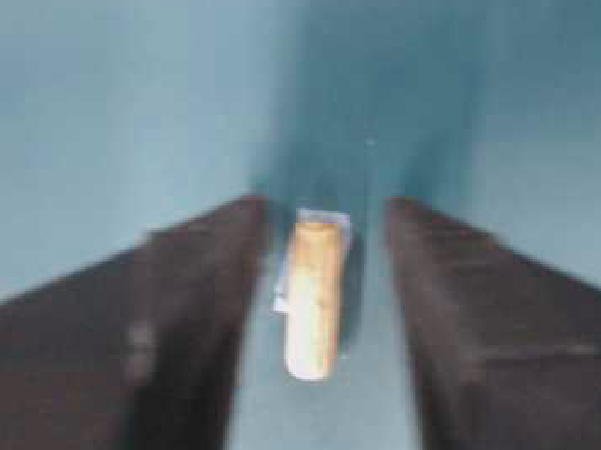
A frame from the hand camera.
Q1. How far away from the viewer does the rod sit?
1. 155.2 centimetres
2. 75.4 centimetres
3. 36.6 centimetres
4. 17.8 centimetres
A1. 4

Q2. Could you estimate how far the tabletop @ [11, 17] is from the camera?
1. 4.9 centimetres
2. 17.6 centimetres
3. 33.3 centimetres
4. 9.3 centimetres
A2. 2

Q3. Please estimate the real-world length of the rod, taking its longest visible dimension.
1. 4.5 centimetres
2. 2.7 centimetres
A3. 2

